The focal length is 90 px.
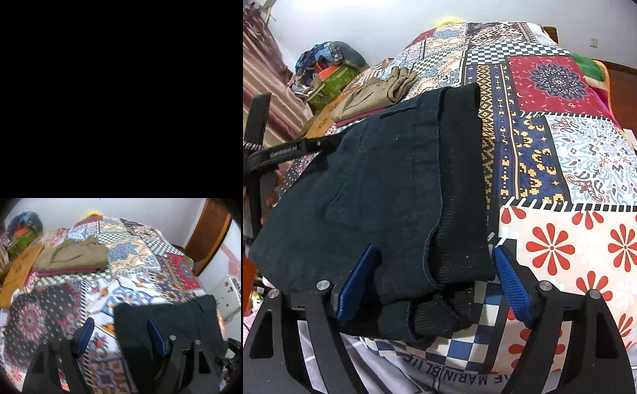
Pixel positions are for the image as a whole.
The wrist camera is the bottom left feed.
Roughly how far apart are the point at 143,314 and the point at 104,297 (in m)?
0.107

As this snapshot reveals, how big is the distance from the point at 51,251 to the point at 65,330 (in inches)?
11.51

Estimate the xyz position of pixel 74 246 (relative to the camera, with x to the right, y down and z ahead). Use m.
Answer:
(-0.175, -0.186, 0.286)

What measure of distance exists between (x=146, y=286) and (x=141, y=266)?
87 mm

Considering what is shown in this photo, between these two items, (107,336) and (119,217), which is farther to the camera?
(119,217)

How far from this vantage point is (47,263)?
0.221 meters

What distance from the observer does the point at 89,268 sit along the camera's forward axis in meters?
0.257

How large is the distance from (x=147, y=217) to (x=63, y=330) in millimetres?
1793

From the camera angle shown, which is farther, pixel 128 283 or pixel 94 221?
pixel 94 221

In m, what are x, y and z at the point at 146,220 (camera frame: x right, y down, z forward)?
(0.440, -1.292, 1.158)

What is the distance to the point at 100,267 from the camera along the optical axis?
0.263 meters

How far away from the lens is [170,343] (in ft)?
0.206

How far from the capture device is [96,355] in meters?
0.133

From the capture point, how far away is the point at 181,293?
23.0 cm

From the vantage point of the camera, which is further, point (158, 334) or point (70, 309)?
point (70, 309)

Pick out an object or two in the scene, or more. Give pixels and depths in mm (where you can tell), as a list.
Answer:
- white case (230, 294)
- quilt (49, 306): 160 mm

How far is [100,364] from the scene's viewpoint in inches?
4.67

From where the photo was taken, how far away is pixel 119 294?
0.200 m
